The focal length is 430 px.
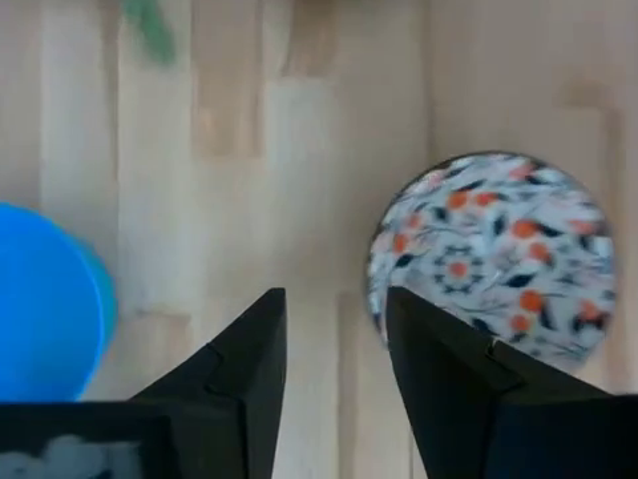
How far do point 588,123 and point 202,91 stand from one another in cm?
23.7

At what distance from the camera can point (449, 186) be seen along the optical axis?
0.232 m

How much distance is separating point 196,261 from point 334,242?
0.278ft

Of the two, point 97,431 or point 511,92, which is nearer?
point 97,431

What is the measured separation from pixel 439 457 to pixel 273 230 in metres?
0.195

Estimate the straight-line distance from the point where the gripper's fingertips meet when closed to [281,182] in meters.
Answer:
0.164

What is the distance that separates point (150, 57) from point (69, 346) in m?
0.181

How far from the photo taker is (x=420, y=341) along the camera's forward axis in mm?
84

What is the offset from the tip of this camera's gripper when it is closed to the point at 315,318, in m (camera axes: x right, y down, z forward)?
(-0.009, 0.030, 0.154)

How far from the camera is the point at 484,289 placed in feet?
0.846

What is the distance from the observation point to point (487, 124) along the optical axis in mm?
266

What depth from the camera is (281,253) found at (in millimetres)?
262

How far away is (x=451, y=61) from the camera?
26.5 centimetres

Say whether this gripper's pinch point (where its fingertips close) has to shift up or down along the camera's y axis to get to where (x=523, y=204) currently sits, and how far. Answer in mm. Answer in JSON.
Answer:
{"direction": "up", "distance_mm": 38}

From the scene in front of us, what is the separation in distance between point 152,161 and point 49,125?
6.7cm

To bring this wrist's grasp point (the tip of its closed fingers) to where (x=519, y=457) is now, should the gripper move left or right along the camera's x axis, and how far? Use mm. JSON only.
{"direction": "right", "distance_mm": 18}

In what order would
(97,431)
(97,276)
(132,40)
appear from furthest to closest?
(132,40)
(97,276)
(97,431)

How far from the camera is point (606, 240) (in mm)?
211

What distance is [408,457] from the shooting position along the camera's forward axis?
26.5 cm

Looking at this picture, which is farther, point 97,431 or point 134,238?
point 134,238

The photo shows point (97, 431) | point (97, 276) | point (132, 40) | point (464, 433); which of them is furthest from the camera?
point (132, 40)

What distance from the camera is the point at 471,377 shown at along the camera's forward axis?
6.6 cm

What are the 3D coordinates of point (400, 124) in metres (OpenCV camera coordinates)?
(0.049, -0.070, 0.264)

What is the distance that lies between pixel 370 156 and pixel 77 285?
19.4 cm

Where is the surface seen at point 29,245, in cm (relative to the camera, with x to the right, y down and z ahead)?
(-17.4, 0.4, 25.2)

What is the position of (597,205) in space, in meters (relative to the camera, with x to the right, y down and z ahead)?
(0.171, -0.021, 0.269)
